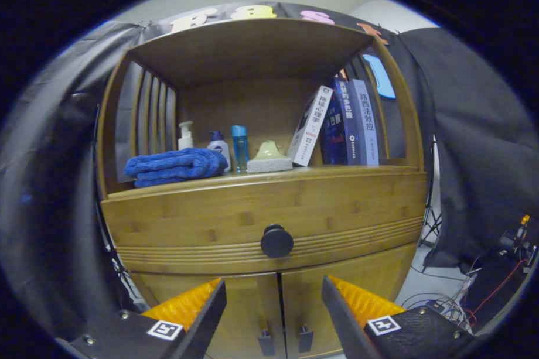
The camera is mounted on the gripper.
If you cropped rows off the top of the photo one at a time, which of the slim teal bottle at (239, 129) or the drawer knob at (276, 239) would disappear first? The slim teal bottle
Under the rule 'ignore the drawer knob unless it is the farther of it and the slim teal bottle at (239, 129) from the lens', is the drawer knob ignored? Yes
